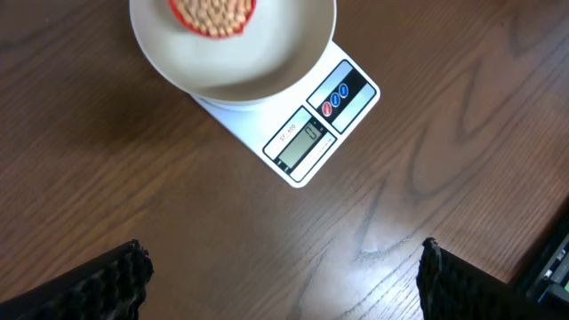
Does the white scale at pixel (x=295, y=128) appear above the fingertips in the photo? Yes.
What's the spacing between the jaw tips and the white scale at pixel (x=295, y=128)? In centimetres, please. Approximately 23.1cm.
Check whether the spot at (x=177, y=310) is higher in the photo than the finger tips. No.
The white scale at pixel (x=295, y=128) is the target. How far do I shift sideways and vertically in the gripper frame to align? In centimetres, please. Right: 1.1cm; down: 3.6cm.
